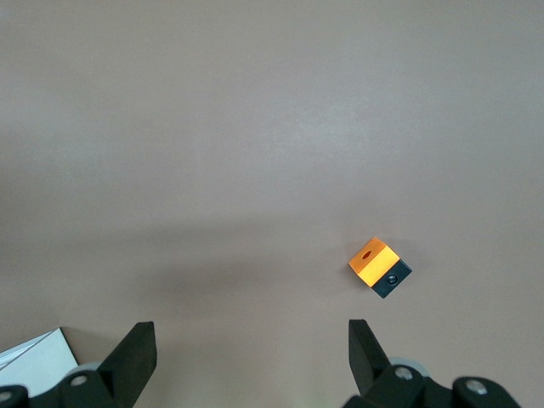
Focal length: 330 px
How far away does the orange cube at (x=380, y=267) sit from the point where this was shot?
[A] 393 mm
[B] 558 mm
B
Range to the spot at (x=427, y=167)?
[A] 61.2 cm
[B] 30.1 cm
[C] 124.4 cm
A
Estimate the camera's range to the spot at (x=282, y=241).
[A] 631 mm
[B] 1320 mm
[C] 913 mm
A
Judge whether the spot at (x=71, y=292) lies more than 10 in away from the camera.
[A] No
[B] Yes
B
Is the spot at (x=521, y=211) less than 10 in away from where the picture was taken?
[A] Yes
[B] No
B
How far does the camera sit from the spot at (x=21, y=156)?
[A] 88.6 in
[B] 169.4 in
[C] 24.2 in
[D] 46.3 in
C
